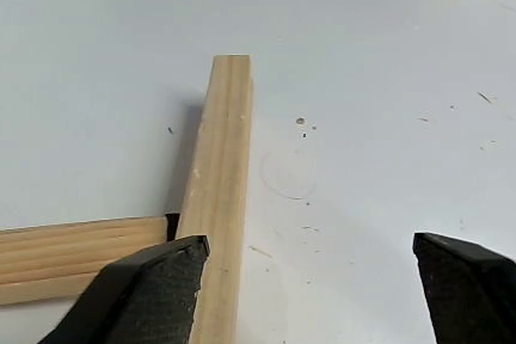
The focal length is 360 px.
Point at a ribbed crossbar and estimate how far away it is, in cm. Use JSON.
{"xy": [26, 257], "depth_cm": 13.0}
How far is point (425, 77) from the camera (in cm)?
29.6
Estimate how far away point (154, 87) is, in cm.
22.0
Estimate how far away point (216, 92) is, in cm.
18.5
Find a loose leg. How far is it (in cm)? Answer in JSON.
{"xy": [217, 184], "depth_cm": 15.0}
